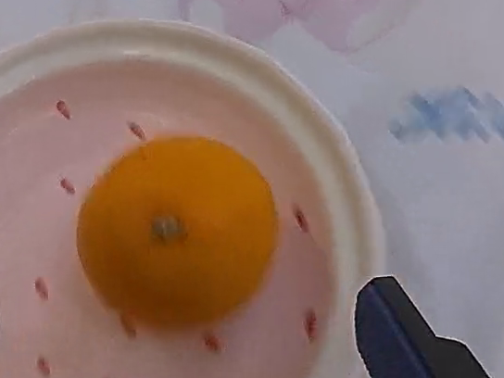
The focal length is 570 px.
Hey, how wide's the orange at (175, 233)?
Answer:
6.1cm.
